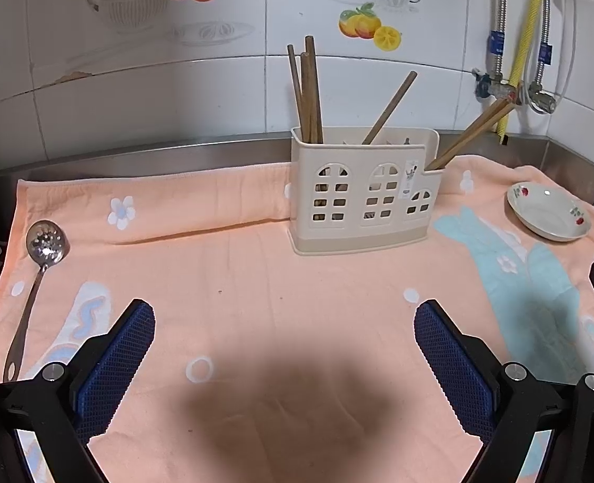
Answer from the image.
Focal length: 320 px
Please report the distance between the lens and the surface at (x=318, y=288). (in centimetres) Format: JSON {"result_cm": 35.4}
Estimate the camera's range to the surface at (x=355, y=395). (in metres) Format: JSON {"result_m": 0.249}
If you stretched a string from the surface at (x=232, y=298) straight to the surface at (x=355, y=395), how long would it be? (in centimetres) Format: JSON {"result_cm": 16.2}
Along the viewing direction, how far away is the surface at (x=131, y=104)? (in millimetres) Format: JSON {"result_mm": 354}
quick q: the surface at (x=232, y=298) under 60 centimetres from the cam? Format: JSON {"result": true}
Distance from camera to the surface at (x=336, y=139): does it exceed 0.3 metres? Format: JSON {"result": true}
